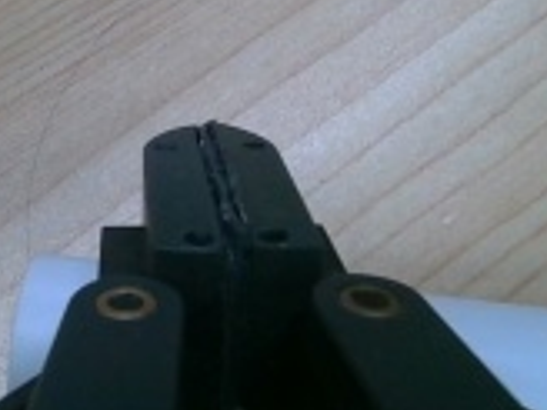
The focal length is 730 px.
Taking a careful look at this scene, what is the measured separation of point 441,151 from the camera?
145 mm

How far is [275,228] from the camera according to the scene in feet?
0.27

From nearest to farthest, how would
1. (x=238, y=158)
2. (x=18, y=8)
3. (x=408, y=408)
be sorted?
(x=408, y=408) < (x=238, y=158) < (x=18, y=8)

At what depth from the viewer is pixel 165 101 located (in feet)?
0.46

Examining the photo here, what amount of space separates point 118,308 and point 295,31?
8.8cm

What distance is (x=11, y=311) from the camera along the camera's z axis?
0.12 meters

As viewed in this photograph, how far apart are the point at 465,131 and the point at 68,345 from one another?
0.332 feet

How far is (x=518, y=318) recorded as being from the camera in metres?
0.10

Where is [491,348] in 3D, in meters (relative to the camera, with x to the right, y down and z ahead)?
(0.027, 0.018, 0.103)

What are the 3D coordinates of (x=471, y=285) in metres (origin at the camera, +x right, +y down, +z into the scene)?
(0.034, 0.014, 0.139)

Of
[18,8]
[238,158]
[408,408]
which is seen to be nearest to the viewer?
[408,408]

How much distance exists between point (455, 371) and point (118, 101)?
0.09 metres

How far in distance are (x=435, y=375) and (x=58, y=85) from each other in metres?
0.10

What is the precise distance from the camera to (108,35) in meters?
0.14

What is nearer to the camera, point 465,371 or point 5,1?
point 465,371

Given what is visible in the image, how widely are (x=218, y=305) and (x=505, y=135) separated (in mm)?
87

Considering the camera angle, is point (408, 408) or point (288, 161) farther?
point (288, 161)

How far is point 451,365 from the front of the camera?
0.07 metres

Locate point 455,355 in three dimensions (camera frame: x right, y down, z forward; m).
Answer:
(0.015, 0.013, 0.069)

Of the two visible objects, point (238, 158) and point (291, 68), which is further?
point (291, 68)

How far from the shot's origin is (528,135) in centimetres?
14.8

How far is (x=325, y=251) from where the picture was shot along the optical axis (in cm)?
8.1

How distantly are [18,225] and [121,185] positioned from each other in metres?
0.02
